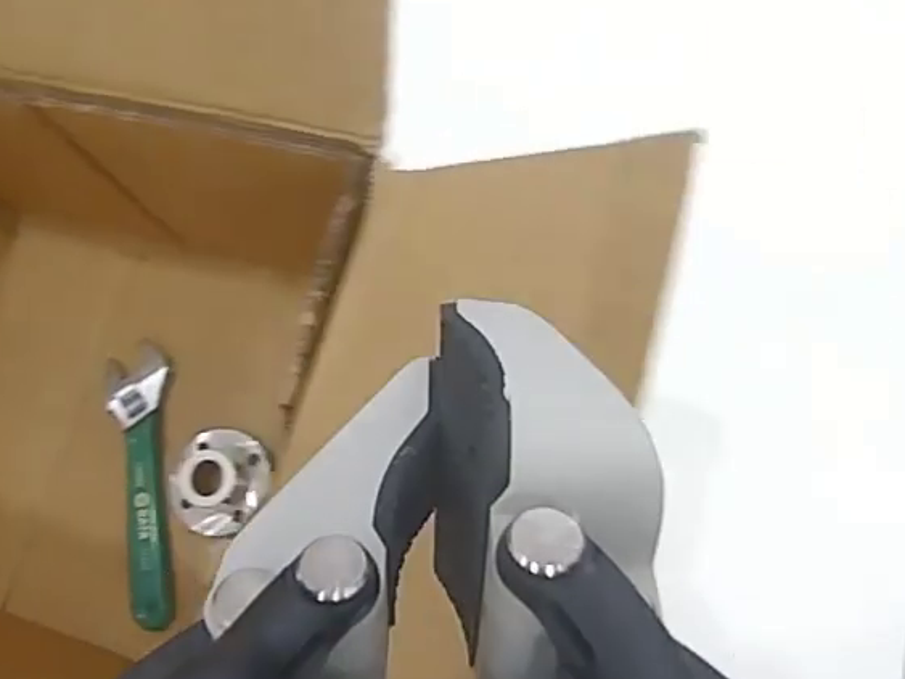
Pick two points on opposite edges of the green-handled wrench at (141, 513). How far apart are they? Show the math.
Real span ≈ 13.9 cm
Opposite edges: (138, 367), (144, 630)
Apparent span = √((144 − 138)² + (630 − 367)²) = 263 px
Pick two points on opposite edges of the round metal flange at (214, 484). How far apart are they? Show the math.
Real span ≈ 5.7 cm
Opposite edges: (183, 523), (254, 438)
Apparent span = √((254 − 183)² + (523 − 438)²) = 111 px
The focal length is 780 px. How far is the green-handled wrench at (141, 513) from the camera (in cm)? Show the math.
Depth = focal length × real span ÷ apparent span = 780 × 13.9 ÷ 263 = 41.2 cm
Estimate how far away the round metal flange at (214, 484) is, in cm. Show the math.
Depth = focal length × real span ÷ apparent span = 780 × 5.7 ÷ 111 = 40.1 cm
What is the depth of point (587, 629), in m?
0.080
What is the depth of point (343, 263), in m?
0.268
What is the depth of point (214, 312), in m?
0.437
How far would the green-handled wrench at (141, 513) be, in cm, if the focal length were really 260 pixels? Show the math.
Depth = focal length × real span ÷ apparent span = 260 × 13.9 ÷ 263 = 13.7 cm
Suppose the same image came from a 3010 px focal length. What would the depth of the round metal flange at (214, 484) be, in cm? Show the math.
Depth = focal length × real span ÷ apparent span = 3010 × 5.7 ÷ 111 = 154.6 cm
